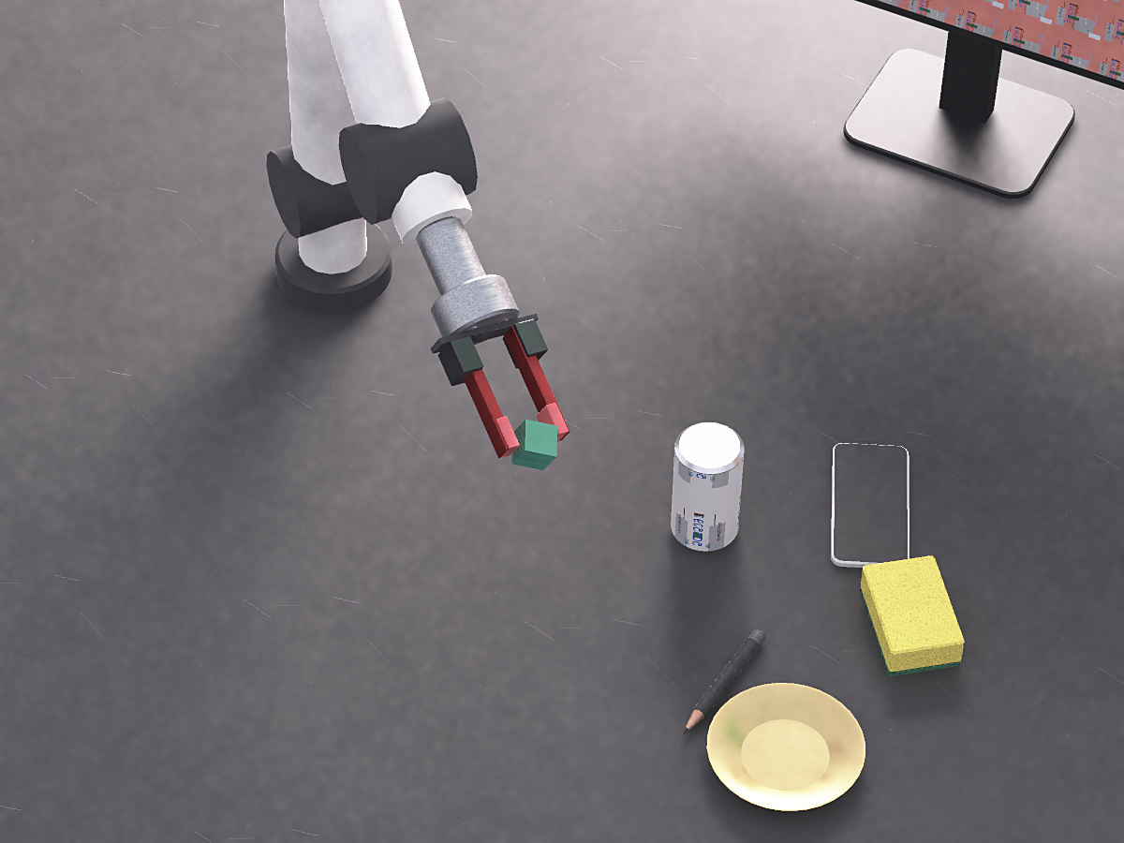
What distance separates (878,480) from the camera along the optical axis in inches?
127.74

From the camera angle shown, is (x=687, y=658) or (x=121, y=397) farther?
(x=121, y=397)

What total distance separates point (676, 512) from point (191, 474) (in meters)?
0.486

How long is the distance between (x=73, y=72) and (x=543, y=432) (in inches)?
37.76

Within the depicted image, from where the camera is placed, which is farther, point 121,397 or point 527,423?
point 121,397

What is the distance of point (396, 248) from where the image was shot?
11.378ft

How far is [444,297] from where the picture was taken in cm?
296.9

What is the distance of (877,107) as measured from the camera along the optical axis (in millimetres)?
3608

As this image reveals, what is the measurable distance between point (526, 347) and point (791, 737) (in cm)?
43.7

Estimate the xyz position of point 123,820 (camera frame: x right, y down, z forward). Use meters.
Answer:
(-0.397, 0.361, 2.972)

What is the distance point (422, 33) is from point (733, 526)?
2.674 feet

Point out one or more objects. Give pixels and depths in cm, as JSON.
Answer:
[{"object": "sponge", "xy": [911, 615], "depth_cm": 309.3}, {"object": "can", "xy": [706, 486], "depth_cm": 311.5}]

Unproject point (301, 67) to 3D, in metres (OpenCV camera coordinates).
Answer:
(-0.253, -0.343, 3.186)

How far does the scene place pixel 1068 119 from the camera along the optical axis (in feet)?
11.803

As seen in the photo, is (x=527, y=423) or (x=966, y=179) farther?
(x=966, y=179)

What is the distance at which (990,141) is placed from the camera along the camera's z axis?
357.2cm

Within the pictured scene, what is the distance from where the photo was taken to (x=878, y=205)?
11.543 feet

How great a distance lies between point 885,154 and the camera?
3.565 meters
